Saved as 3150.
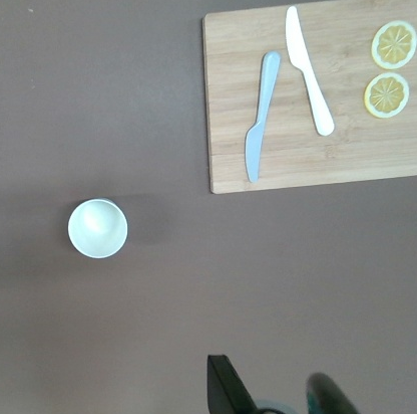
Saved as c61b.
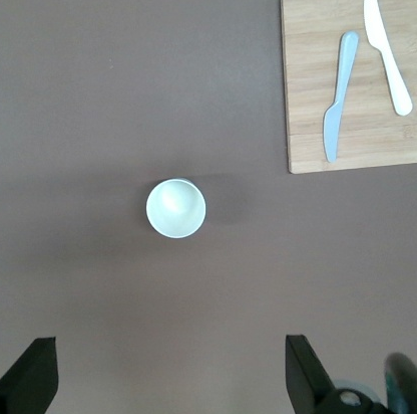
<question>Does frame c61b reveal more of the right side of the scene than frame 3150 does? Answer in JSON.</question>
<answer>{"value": "no"}</answer>
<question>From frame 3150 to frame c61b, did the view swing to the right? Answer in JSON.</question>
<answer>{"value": "no"}</answer>
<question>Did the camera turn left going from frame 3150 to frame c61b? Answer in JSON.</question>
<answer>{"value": "yes"}</answer>
